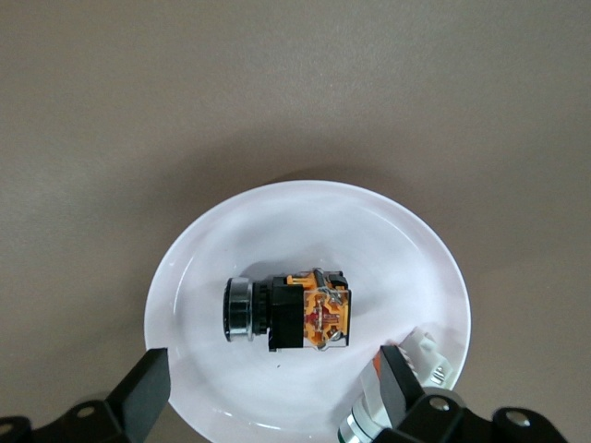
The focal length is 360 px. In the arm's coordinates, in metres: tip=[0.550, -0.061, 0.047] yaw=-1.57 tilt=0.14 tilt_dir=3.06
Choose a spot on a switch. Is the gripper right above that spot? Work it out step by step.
Switch: pixel (288, 311)
Where the gripper would land: (277, 323)
Error right in the picture ≈ 0.006 m
Error up in the picture ≈ 0.006 m
Picture right, in the arm's axes = (cos(yaw), sin(yaw)) = (cos(-1.57), sin(-1.57)) = (0.001, -1.000)
Picture up, in the arm's axes = (-sin(yaw), cos(yaw)) = (1.000, 0.001)
Move = error right × picture right + error up × picture up = 0.006 × (0.001, -1.000) + 0.006 × (1.000, 0.001) = (0.006, -0.006) m
Target = tip + move = (0.550, -0.061) + (0.006, -0.006) = (0.556, -0.067) m
Distance to move = √(0.006² + (-0.006)²) = 0.008 m
Lined up (within 0.02 m)? 0.008 < 0.02, so yes
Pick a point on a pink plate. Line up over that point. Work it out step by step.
Pink plate: pixel (306, 218)
Where the gripper would land: (277, 323)
Error right in the picture ≈ 0.016 m
Error up in the picture ≈ 0.050 m
Picture right, in the arm's axes = (cos(yaw), sin(yaw)) = (cos(-1.57), sin(-1.57)) = (0.001, -1.000)
Picture up, in the arm's axes = (-sin(yaw), cos(yaw)) = (1.000, 0.001)
Move = error right × picture right + error up × picture up = 0.016 × (0.001, -1.000) + 0.050 × (1.000, 0.001) = (0.050, -0.016) m
Target = tip + move = (0.550, -0.061) + (0.050, -0.016) = (0.600, -0.077) m
Distance to move = √(0.050² + (-0.016)²) = 0.052 m
Lined up before the move (within 0.02 m)? 0.052 ≥ 0.02, so no
